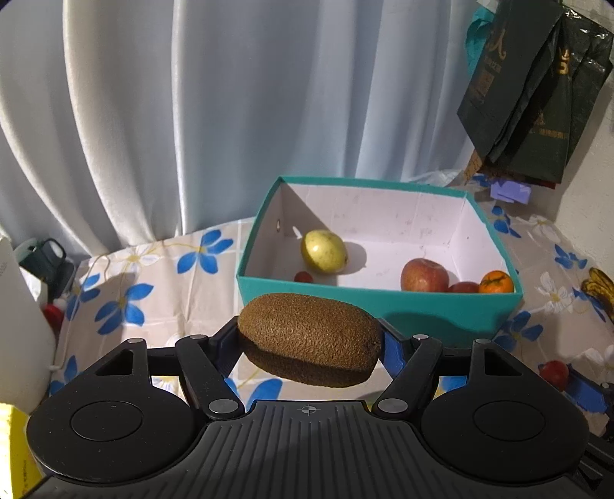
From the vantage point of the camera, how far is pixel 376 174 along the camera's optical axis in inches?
22.58

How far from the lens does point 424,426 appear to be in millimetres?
53

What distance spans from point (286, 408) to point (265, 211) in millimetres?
305

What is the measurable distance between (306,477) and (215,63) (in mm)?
427

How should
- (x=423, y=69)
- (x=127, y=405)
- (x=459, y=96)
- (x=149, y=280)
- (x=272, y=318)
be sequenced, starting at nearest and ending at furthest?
1. (x=127, y=405)
2. (x=272, y=318)
3. (x=149, y=280)
4. (x=423, y=69)
5. (x=459, y=96)

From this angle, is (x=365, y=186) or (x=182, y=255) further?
(x=182, y=255)

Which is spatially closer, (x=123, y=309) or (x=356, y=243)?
(x=123, y=309)

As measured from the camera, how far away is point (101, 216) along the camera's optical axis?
1.311ft

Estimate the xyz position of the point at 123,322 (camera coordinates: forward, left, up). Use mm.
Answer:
(331, 254, -96)

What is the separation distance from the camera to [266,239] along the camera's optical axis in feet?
1.192

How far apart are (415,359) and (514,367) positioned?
35 millimetres

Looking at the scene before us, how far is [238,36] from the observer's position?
30.6 centimetres

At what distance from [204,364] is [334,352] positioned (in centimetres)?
5.3

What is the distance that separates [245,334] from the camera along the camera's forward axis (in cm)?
11.8

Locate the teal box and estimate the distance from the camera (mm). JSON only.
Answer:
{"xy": [383, 307], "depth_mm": 249}

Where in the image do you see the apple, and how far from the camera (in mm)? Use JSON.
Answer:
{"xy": [424, 275], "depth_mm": 325}

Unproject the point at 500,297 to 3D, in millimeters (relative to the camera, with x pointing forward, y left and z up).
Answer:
(227, -185, -42)

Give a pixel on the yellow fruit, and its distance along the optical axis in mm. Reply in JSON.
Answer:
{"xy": [324, 251], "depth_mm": 367}

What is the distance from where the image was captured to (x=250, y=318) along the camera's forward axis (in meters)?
0.121

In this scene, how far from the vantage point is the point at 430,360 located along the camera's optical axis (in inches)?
3.14
